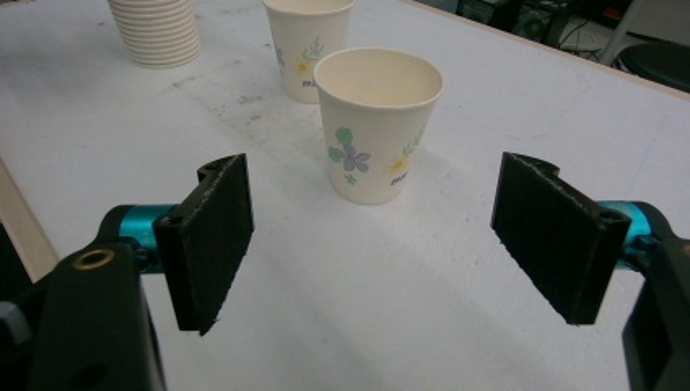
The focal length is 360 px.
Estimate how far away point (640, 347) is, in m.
0.066
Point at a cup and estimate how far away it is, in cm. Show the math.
Location: (379, 85)
Endpoints: (378, 49), (378, 202)
Span in the image = 202 - 49 = 153 px
True span: about 9.7 cm
Distance = focal length * true span / span in the image = 360 * 9.7 / 153 = 22.8 cm
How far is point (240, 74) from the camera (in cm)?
35.1
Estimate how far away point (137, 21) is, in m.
0.327
